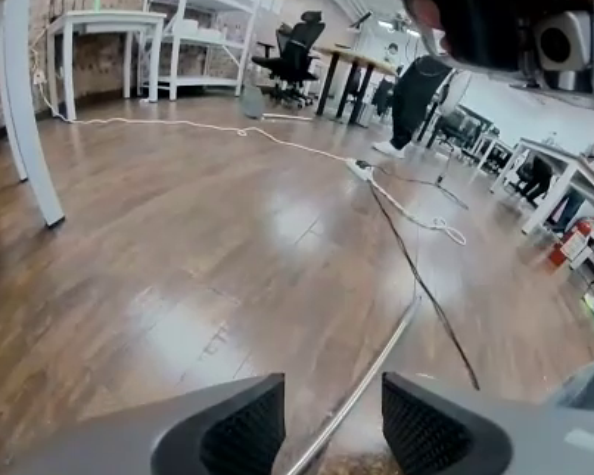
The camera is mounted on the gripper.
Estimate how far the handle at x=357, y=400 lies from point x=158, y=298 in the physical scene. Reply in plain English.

~443 millimeters

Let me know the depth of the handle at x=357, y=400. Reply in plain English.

It's roughly 319 millimeters from the lens.

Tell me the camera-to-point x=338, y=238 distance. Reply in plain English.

685 millimeters.

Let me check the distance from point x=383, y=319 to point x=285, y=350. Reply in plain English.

Somewhere around 246 millimeters.

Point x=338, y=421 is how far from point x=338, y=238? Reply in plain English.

Roughly 504 millimeters.

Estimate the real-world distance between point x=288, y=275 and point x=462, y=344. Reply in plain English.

About 491 millimeters.

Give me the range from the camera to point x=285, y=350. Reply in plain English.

It's 383 millimeters away.

